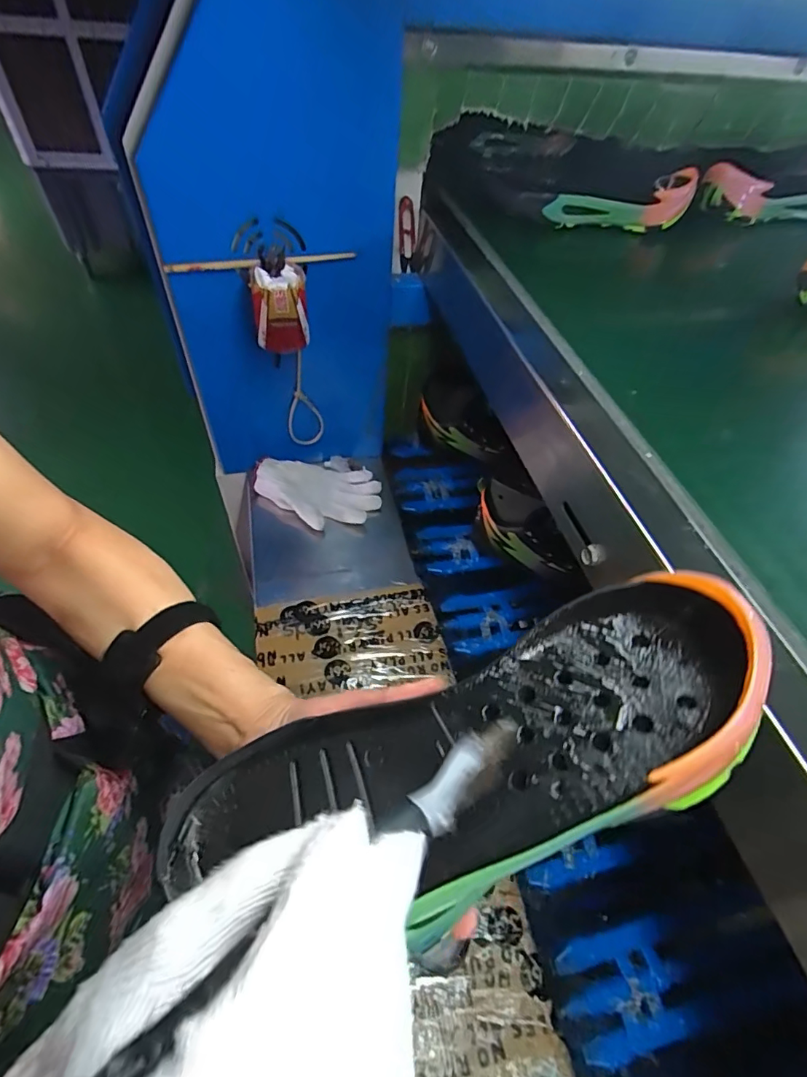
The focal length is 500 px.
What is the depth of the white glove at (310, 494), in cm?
81.2
